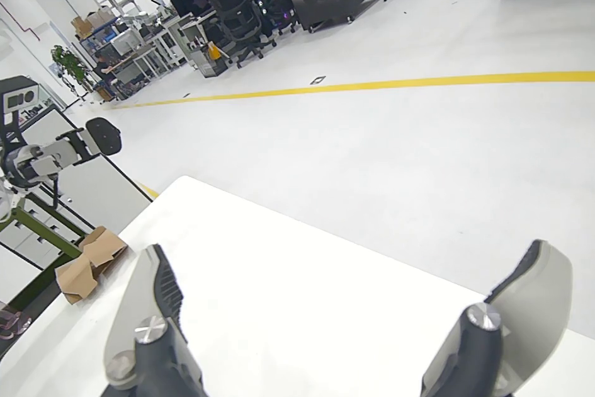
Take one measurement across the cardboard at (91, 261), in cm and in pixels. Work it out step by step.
Real size: about 14.5 cm
Edges: (63, 293), (115, 235)
Size in pixels = sqrt((115 - 63)^2 + (293 - 235)^2) = 78 px
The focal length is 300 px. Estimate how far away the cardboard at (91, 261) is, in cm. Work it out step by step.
Distance = focal length * real size / size in pixels = 300 * 14.5 / 78 = 55.8 cm
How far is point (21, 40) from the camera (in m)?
4.601
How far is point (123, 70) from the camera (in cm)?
416.6
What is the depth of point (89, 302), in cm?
57.5
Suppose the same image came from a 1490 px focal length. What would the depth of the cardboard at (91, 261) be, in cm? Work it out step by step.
Distance = focal length * real size / size in pixels = 1490 * 14.5 / 78 = 277.0 cm
